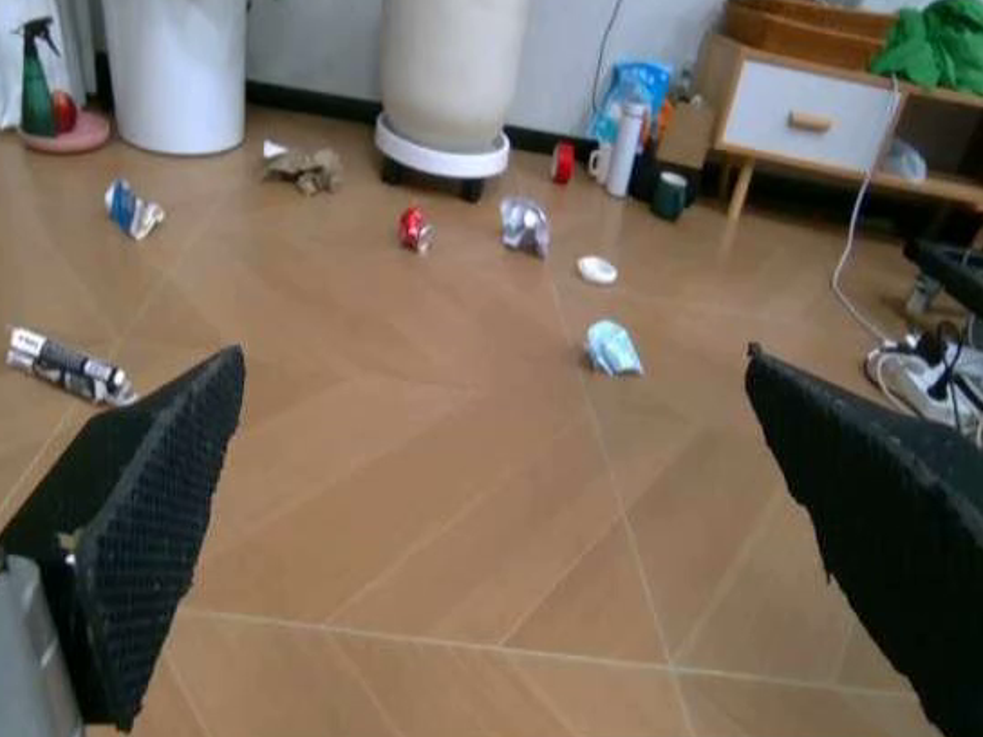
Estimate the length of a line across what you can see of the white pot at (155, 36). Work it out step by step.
True span: about 34.0 cm
Opposite edges: (107, 36), (244, 36)
Apparent span = 244 - 107 = 137 px
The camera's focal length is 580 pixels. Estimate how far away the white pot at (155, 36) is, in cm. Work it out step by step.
Distance = focal length * true span / apparent span = 580 * 34.0 / 137 = 143.9 cm
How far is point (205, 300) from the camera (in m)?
1.074
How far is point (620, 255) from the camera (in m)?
1.508
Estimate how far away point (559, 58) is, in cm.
193.9
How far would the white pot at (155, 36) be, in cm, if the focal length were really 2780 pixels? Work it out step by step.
Distance = focal length * true span / apparent span = 2780 * 34.0 / 137 = 689.9 cm
